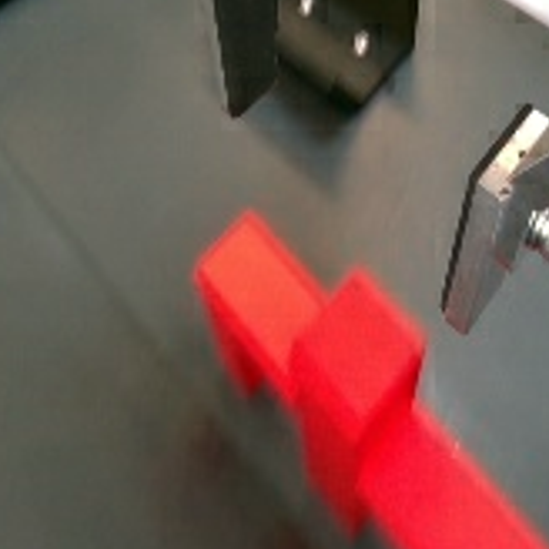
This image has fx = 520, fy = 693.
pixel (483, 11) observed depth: 15 inches.
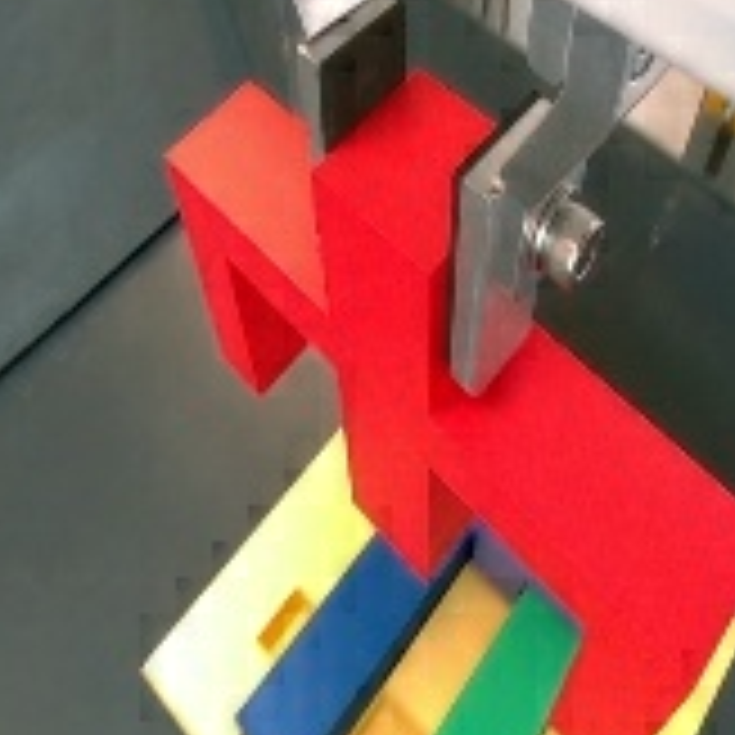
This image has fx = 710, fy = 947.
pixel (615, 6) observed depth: 3 inches.
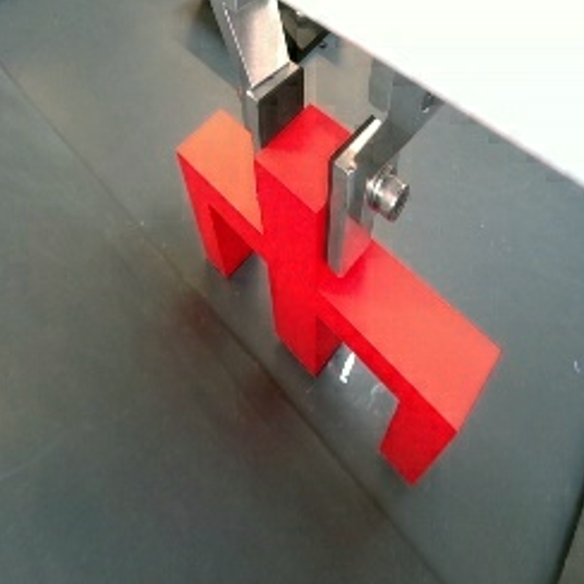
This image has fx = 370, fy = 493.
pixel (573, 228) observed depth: 10 inches.
